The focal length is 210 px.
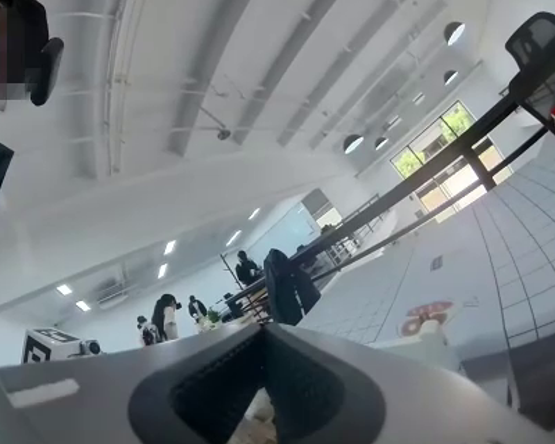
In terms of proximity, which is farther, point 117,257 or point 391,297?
point 117,257

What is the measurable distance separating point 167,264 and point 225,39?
17.324 feet

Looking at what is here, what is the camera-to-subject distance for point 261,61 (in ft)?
9.74

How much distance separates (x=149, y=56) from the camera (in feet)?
5.99

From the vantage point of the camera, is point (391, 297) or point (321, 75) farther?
point (321, 75)

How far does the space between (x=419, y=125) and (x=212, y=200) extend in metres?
6.12

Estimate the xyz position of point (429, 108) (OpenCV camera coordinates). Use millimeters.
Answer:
(4343, -3182, 4854)

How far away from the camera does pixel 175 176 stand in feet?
10.68

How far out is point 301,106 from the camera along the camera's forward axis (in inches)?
177.86

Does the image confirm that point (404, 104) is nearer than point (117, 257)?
No

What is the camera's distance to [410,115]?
5.26 m

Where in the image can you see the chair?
[432, 353]

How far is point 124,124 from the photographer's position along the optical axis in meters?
2.05

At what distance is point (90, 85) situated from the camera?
1.43 meters

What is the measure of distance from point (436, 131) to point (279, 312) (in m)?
6.72

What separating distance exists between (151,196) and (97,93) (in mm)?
1654

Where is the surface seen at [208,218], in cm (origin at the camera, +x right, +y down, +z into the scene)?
(-110.9, -5.7, 328.0)

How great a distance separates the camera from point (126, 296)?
5.05 meters
